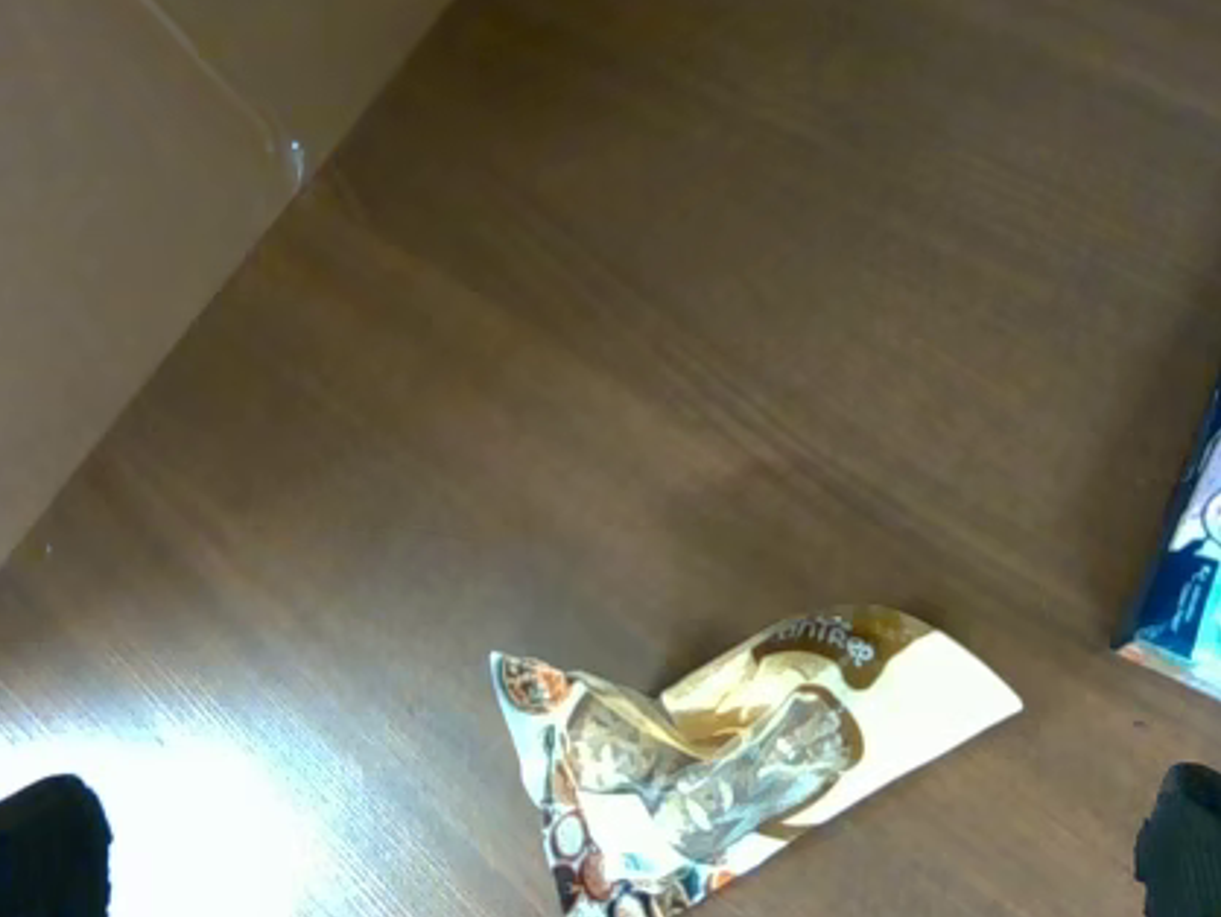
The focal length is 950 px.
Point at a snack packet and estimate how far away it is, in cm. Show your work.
Pixel: (682, 781)
Opposite edges: (542, 809), (993, 676)
Size in the image = sqrt((993 - 542)^2 + (809 - 676)^2) = 470 px
Real size: about 19.8 cm
Distance = focal length * real size / size in the image = 950 * 19.8 / 470 = 40.0 cm
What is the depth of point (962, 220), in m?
0.49
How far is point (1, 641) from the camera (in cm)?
54.5
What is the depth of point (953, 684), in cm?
38.5
